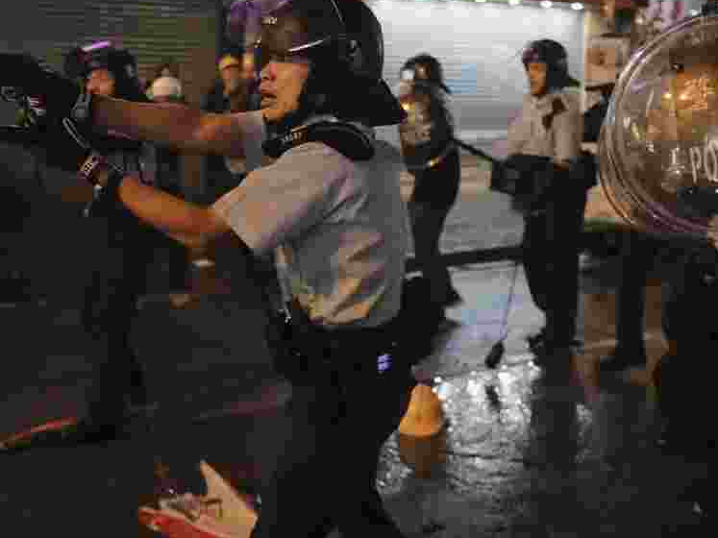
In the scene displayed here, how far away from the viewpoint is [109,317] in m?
5.14

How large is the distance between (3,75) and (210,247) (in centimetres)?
76

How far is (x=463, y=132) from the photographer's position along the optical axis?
1480 centimetres

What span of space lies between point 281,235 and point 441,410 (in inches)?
117

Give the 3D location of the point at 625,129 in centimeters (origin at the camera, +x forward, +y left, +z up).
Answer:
(315, -85, 44)

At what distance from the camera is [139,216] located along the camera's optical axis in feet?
8.33

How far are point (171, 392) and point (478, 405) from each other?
1807 millimetres

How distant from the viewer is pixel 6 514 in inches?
163

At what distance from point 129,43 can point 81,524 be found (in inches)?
364

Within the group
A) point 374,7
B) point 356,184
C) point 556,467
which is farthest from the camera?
point 374,7

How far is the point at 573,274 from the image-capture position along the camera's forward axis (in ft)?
22.2

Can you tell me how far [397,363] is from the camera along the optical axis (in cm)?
282

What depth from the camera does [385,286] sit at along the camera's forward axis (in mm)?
2792

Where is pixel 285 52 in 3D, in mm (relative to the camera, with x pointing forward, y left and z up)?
(2657, 195, 579)

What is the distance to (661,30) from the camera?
10.3 ft

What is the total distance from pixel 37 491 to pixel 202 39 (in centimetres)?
925

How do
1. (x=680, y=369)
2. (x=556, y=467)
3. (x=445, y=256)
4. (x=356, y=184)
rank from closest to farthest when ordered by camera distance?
(x=356, y=184), (x=680, y=369), (x=556, y=467), (x=445, y=256)

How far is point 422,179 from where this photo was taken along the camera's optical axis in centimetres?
775

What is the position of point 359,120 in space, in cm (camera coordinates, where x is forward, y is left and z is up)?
(270, 0, 40)

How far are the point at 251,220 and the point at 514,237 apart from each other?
32.0 feet

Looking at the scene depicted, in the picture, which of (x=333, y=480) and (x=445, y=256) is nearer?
(x=333, y=480)

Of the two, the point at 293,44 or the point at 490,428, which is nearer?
the point at 293,44
